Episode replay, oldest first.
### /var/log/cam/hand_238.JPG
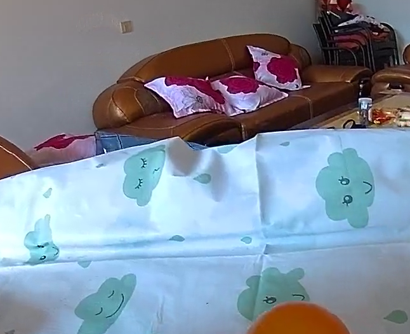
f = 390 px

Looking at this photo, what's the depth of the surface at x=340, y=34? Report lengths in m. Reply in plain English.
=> 3.51m or so.
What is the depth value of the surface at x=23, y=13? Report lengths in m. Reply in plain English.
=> It's about 2.15m away.
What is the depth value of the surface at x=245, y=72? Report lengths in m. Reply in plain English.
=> About 2.94m from the camera.
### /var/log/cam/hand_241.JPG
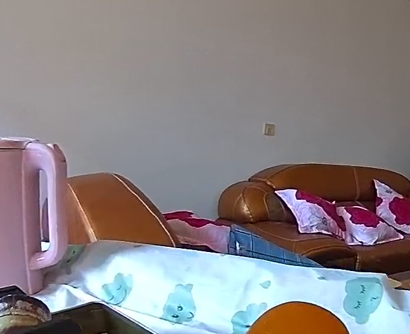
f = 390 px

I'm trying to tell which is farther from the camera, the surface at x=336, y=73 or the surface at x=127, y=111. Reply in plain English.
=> The surface at x=336, y=73 sits farther back.
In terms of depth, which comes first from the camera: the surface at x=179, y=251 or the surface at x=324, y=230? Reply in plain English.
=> The surface at x=179, y=251 sits closer.
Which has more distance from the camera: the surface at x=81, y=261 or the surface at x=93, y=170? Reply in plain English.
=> The surface at x=93, y=170 is further away.
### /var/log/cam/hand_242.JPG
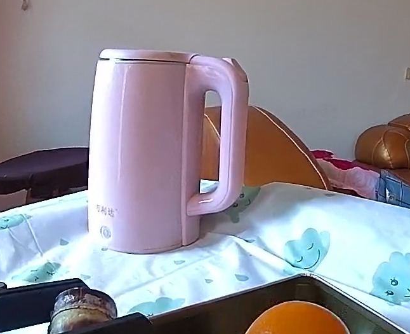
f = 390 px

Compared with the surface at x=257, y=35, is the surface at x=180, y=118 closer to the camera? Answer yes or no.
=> Yes
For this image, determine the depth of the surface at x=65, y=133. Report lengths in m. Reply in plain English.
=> Its depth is about 2.19m.
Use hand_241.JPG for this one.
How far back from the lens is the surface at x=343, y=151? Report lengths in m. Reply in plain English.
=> Approximately 3.21m.
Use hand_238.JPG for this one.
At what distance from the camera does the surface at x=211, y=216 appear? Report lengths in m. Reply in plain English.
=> The camera is 0.30m from the surface at x=211, y=216.
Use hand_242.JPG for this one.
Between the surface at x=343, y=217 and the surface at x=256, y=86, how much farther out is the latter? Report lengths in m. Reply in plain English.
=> 1.92m behind.
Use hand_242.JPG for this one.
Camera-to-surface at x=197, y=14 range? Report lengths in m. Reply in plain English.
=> Approximately 2.16m.
